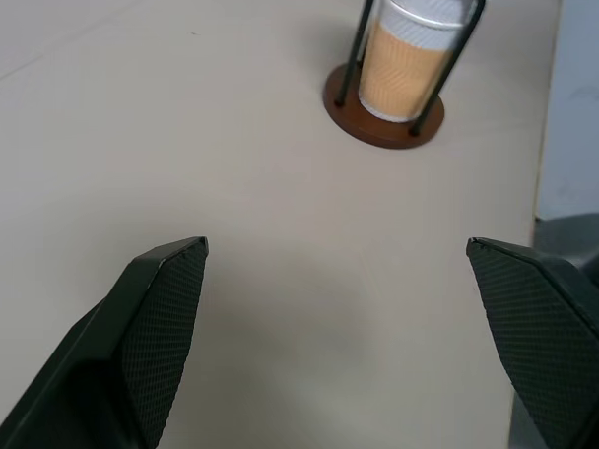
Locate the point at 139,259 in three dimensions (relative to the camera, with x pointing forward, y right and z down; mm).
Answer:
(78, -32, 7)

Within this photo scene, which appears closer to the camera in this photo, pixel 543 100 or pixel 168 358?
pixel 168 358

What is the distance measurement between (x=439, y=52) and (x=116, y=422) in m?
0.270

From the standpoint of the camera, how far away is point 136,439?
65 millimetres

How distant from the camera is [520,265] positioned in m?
0.080

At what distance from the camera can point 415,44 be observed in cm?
25.1

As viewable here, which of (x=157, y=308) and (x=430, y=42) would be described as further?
(x=430, y=42)

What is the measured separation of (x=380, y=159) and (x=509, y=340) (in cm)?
22.0

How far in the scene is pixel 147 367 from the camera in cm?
6.6

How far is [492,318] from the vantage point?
0.093 meters

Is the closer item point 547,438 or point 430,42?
point 547,438

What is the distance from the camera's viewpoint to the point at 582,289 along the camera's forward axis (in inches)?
2.67

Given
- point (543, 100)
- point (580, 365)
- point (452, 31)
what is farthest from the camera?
point (543, 100)

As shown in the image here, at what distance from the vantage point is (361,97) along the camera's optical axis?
1.013 feet

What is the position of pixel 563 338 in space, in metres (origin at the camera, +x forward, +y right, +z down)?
(0.066, 0.045, 0.020)

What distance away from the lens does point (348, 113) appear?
30.1 cm

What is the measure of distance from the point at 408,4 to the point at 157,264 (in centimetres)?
23.7

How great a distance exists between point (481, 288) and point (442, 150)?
0.234 metres

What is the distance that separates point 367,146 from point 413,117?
0.046 m

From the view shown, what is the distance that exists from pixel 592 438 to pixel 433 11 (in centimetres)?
24.0

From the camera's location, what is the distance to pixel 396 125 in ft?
0.990

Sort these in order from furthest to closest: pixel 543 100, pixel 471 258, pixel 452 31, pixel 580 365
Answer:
1. pixel 543 100
2. pixel 452 31
3. pixel 471 258
4. pixel 580 365

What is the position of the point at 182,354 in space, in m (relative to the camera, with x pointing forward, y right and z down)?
(0.084, -0.025, 0.028)
